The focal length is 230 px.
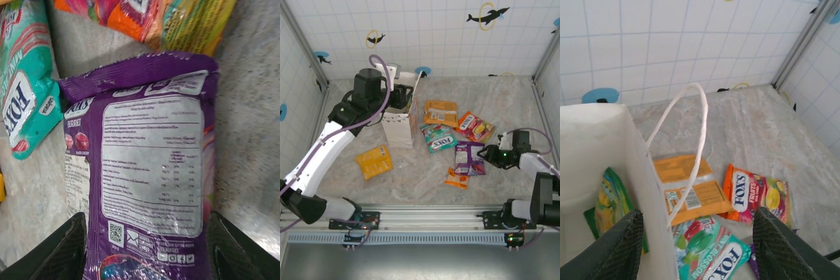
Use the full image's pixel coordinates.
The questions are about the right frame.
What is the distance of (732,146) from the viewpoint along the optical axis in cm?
61.3

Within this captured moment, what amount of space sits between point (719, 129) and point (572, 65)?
38.3cm

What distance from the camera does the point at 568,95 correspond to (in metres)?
0.52

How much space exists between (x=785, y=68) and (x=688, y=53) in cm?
41.1

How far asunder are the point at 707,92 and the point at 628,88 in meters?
0.27

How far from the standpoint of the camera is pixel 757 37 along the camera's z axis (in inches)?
26.07

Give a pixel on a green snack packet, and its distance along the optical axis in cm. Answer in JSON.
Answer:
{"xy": [611, 201], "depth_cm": 32.3}

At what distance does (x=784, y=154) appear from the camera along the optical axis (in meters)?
0.64

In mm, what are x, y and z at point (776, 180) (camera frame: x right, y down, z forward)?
(183, 96, 552)

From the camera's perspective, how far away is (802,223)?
0.52m

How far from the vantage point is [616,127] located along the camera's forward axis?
0.882ft

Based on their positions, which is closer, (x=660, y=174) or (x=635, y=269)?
(x=635, y=269)

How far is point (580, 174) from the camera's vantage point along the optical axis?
31.6 cm

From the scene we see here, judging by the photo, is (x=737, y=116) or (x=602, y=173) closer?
(x=602, y=173)

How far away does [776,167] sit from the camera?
60.6 centimetres

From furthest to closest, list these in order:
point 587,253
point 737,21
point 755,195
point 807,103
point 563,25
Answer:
point 807,103, point 737,21, point 755,195, point 563,25, point 587,253

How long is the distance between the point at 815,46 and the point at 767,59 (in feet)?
0.50

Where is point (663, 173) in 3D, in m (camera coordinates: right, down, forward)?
(-0.075, 0.068, 0.470)
